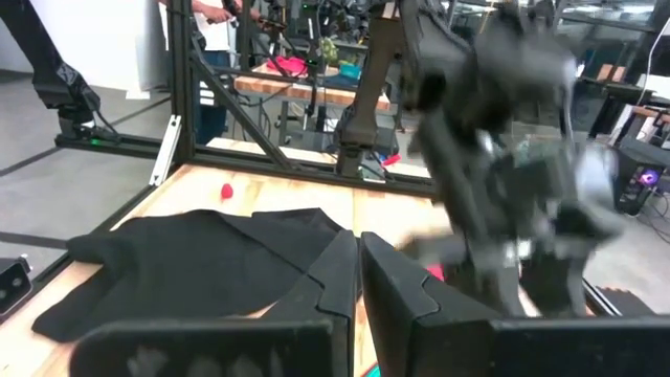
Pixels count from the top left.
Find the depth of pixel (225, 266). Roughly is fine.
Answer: ~17 in
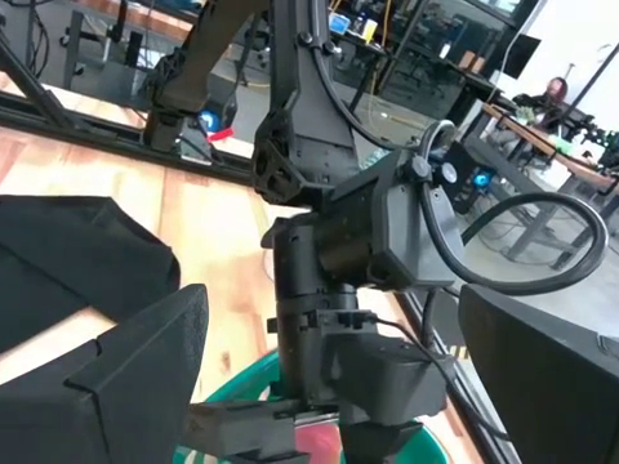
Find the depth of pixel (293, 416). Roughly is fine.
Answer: ~9 in
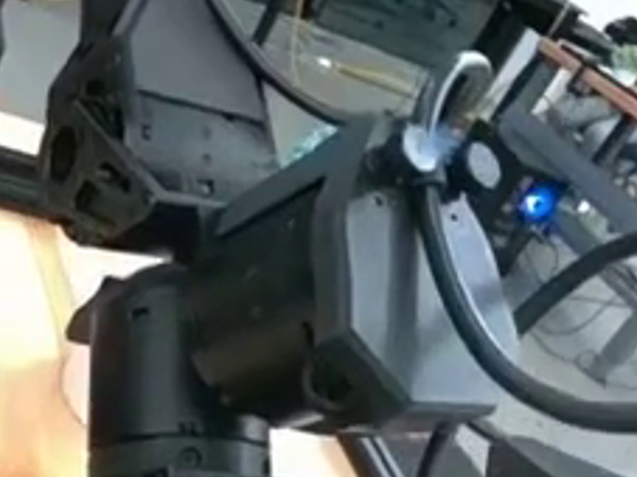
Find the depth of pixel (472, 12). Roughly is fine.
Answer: ~206 in
